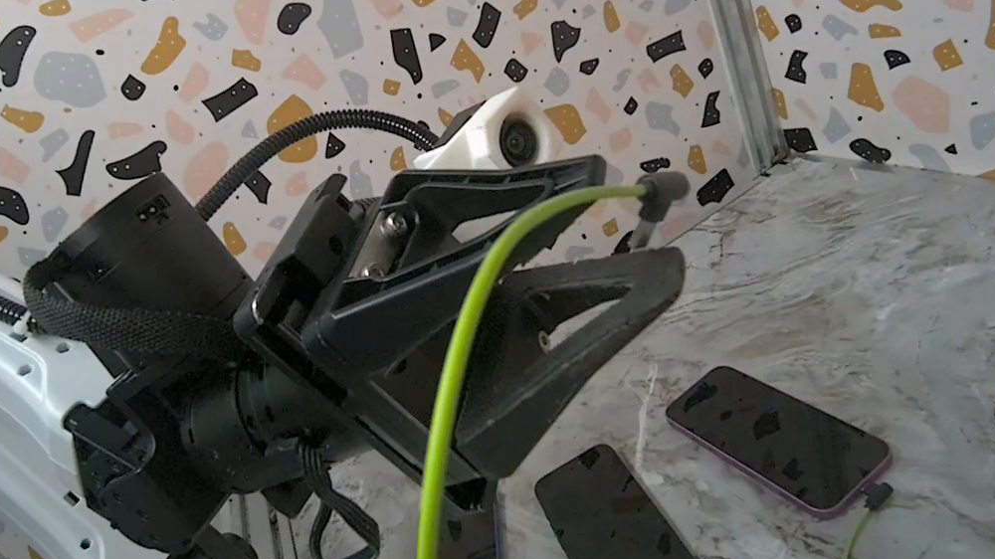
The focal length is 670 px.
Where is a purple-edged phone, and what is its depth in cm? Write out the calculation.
Location: (803, 451)
Edges: (697, 382), (862, 487)
Size in the image = √((862 − 697)² + (487 − 382)²) = 196 px
Actual size ≈ 13.7 cm
Distance = focal length × actual size / size in the image = 670 × 13.7 / 196 = 46.8 cm
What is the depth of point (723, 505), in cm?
46.2
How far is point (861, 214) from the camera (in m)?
0.665
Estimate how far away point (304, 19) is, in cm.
70.3
